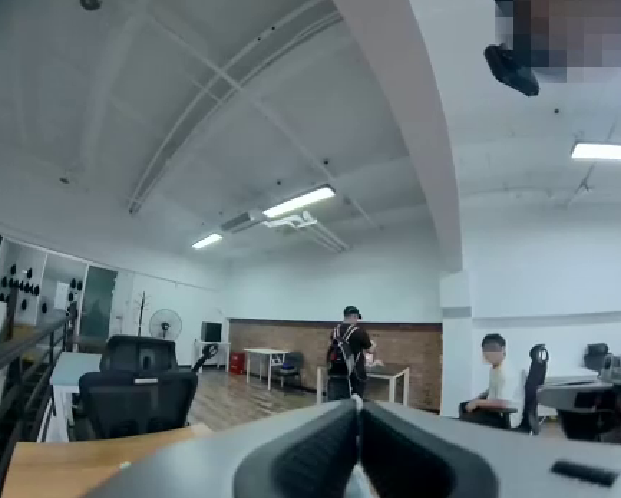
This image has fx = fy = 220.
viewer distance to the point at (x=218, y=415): 7.5 ft
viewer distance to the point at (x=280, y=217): 10.8 ft
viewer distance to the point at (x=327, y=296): 12.7 ft
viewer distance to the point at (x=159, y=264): 15.7 ft
